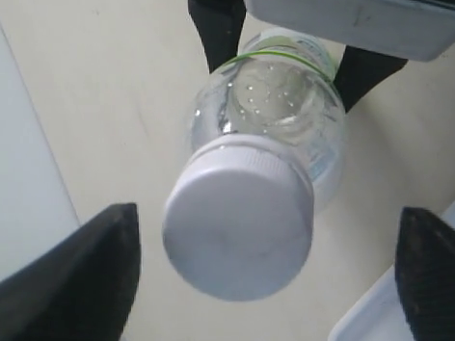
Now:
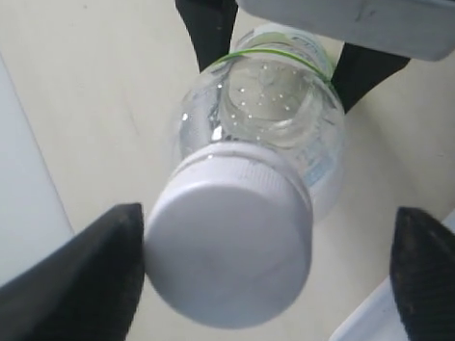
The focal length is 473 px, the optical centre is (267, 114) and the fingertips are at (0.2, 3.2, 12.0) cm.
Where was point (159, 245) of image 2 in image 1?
[174, 223]
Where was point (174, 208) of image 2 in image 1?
[189, 191]
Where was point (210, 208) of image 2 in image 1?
[222, 189]
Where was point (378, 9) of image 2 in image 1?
[373, 14]
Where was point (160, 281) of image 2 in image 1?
[173, 255]
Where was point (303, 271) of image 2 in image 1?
[305, 247]
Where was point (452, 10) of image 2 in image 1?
[440, 15]
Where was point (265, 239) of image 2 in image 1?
[271, 217]
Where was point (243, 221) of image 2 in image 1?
[252, 201]
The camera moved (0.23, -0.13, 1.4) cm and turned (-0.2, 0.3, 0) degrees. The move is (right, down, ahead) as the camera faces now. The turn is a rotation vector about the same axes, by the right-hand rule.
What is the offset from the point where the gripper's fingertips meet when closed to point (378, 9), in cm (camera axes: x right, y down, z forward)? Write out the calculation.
Same point in image 1: (373, 14)
Lens distortion: small
Without the rotation = (373, 14) rotated by (0.2, -0.3, 0) degrees = (370, 12)
Parallax in x = 370 − 378 = -8 px, too small to triangulate
Depth by eye ≈ 11.6 cm
Right of the camera = (x − centre x) × depth ÷ focal length = (378 − 267) × 11.6 ÷ 473 = 2.7 cm
Down from the camera = (y − centre y) × depth ÷ focal length = (9 − 114) × 11.6 ÷ 473 = -2.6 cm
From the fingertips = (right, down, depth) − fingertips = (2.7, -2.6, 11.6) − (0.2, 3.2, 12.0) = (2.5, -5.8, -0.4) cm
If I closed now, would that point be between the fingertips? no
